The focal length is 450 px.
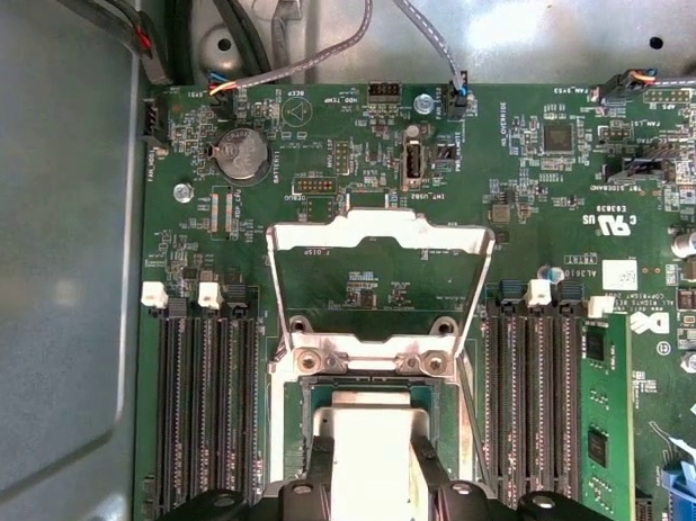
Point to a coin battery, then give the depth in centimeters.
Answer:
[240,152], 17.1 centimeters

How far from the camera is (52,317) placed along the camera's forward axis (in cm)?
12.9

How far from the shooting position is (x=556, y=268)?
0.534 ft

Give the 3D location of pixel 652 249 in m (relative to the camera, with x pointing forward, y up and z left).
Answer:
(0.169, 0.004, -0.117)

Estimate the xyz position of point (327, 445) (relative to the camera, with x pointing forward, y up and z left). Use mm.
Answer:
(142, -60, 7)

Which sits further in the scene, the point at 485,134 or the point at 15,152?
the point at 485,134

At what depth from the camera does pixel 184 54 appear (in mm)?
194

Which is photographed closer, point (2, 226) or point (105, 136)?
point (2, 226)

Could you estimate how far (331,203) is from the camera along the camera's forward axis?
174 mm

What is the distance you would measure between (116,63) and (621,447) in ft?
0.703

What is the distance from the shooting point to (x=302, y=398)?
16.7 cm

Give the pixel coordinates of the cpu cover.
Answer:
(375, 230)

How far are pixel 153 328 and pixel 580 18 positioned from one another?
0.219 m

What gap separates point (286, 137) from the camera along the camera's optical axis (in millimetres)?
177

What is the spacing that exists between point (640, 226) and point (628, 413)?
75mm

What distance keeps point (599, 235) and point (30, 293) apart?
0.191 metres

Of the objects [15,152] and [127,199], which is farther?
[127,199]

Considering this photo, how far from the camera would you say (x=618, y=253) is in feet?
0.556

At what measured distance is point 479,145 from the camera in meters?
0.174
